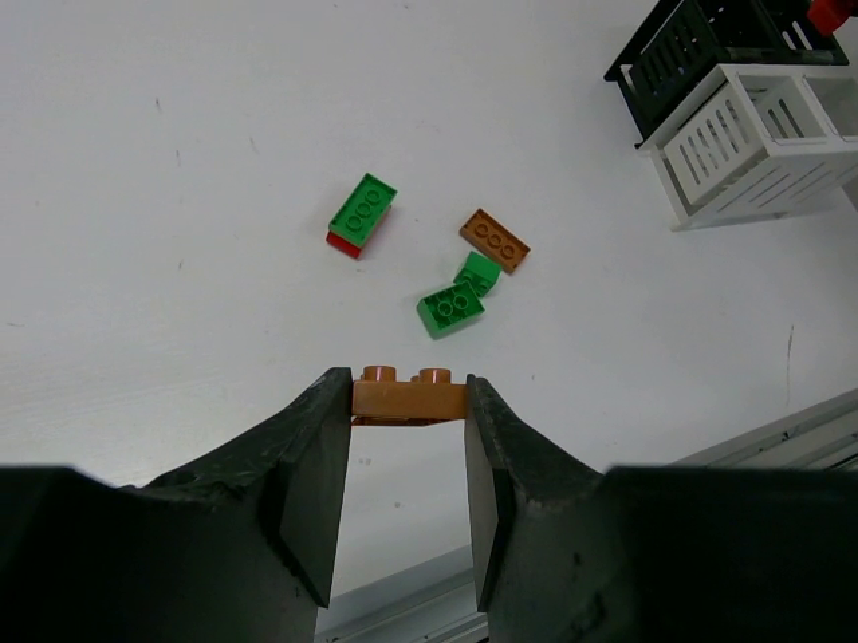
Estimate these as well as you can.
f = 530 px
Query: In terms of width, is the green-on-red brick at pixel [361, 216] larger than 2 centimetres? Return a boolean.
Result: True
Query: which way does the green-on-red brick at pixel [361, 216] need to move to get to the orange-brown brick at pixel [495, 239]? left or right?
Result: Right.
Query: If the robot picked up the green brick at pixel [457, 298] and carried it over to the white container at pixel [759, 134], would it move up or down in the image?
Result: Up.
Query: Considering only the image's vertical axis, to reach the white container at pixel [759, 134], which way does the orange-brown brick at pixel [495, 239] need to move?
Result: Up.
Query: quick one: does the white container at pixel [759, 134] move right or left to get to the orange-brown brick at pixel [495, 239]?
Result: Left.
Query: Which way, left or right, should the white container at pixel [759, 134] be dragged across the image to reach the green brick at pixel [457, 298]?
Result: Left.
